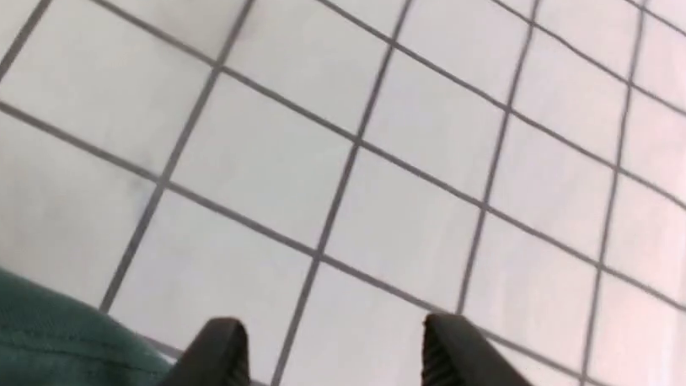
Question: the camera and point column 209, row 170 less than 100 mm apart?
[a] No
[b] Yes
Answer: a

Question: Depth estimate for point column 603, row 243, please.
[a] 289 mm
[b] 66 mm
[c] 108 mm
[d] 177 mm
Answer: a

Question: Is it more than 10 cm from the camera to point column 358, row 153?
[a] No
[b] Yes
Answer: b

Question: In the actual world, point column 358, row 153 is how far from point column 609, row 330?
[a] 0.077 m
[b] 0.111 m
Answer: b

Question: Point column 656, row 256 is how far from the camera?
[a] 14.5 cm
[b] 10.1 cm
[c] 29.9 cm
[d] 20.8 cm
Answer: c

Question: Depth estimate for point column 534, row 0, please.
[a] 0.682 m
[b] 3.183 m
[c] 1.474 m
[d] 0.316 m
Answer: d

